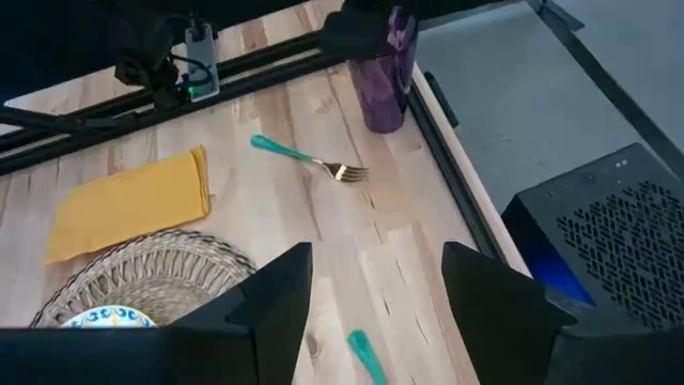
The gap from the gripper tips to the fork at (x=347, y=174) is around 386 mm.
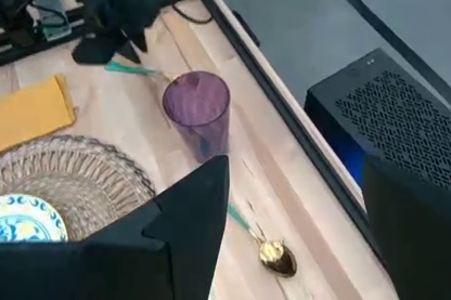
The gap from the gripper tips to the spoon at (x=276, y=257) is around 422 mm.
